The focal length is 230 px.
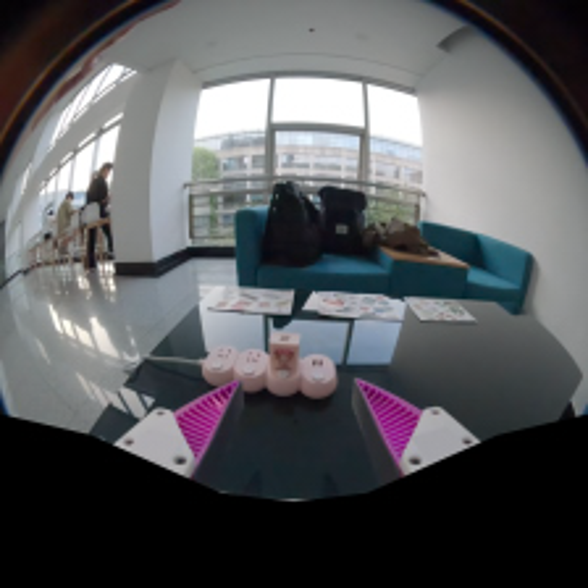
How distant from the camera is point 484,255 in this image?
1.270 metres

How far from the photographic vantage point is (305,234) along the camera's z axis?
3.145ft

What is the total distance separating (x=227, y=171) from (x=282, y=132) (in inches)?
35.42

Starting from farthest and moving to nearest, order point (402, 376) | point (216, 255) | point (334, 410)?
1. point (216, 255)
2. point (402, 376)
3. point (334, 410)

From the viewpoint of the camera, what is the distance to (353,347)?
1.353ft

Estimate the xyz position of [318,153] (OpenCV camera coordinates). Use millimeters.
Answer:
(306, -1753, 2491)

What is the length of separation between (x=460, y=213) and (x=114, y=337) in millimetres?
3075

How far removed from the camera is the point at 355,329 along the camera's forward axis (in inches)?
18.55

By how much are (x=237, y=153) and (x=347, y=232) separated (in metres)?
2.252

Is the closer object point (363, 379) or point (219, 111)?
point (363, 379)

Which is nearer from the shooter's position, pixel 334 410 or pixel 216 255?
pixel 334 410

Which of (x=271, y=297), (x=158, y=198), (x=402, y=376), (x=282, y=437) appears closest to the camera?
(x=282, y=437)

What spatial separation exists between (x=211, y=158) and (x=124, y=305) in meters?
2.228

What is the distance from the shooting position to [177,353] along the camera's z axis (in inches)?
14.53

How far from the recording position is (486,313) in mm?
543

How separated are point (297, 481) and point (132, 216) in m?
2.837

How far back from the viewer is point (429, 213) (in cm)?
233.6

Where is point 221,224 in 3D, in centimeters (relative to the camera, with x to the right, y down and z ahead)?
(-98.2, -93.1, 290.6)

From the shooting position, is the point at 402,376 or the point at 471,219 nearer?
the point at 402,376

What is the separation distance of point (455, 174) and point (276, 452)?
260.1cm

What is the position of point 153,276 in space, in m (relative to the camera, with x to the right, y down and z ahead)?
(-1.603, -0.187, 2.258)

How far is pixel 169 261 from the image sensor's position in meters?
2.502

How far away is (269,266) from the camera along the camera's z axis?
0.984 meters
